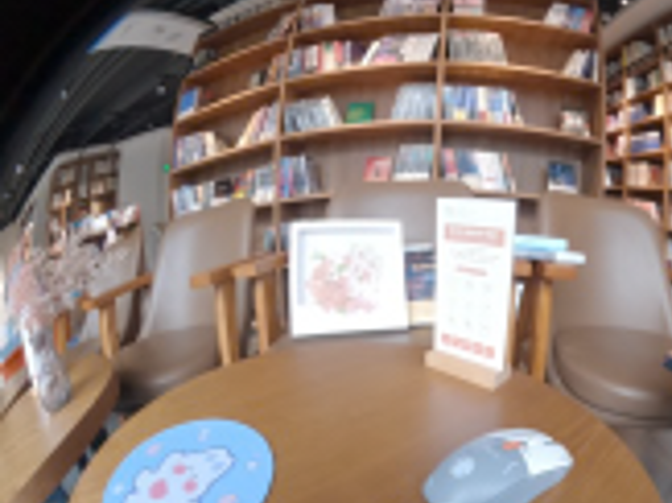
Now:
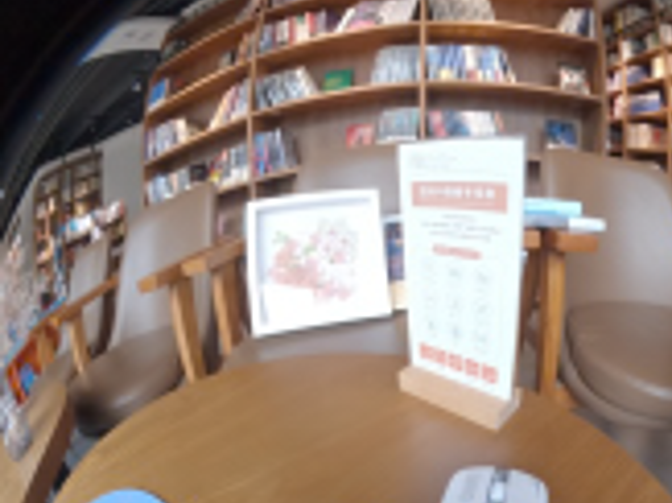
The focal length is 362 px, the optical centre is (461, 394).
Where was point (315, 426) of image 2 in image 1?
[366, 383]
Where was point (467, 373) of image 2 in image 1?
[474, 352]
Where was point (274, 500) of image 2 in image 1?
[340, 420]
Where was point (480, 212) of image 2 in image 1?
[487, 246]
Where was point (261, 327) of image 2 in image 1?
[299, 329]
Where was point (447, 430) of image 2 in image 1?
[459, 388]
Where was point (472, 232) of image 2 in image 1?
[481, 258]
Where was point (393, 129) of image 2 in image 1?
[409, 165]
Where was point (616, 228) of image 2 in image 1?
[601, 263]
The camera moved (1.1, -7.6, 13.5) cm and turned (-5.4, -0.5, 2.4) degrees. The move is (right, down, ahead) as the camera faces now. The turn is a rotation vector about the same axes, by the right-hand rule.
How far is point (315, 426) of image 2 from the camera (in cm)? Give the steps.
In image 1: (366, 383)
Lens distortion: too large to triangulate
Depth by eye ≈ 28.7 cm
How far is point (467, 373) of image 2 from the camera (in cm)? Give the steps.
In image 1: (474, 352)
Lens distortion: small
Corrected for the turn = (474, 352) rotated by (5.4, 0.5, -2.4) degrees = (475, 316)
Parallax in y = 316 - 373 = -57 px
Pixels from centre = 316 - 394 = -78 px
Depth = (focal length · move down - pixels from centre · move ahead) / parallax = (362 · (-7.6) - (-78) · 13.5) / (-57) = (-2751.2 - (-1053)) / (-57) = -1698.2 / (-57) = 29.8 cm
